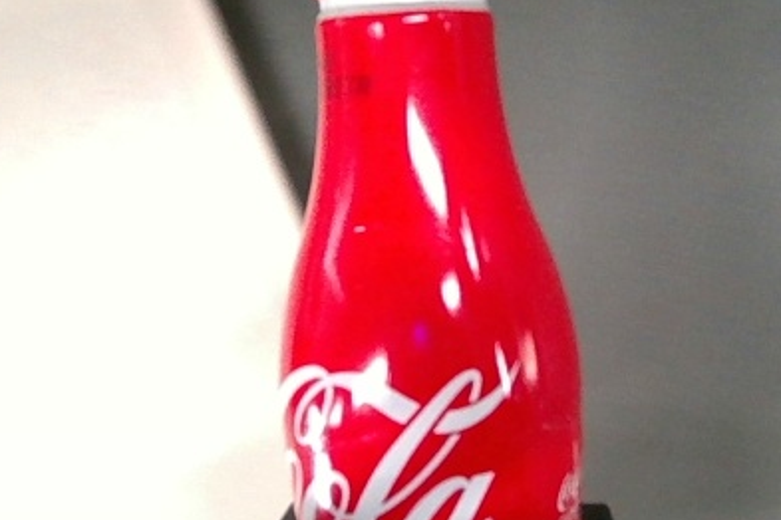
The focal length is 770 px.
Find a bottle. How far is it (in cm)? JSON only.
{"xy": [432, 366], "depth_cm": 11.6}
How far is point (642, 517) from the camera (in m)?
0.262
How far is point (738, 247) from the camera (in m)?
0.239
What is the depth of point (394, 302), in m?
0.116
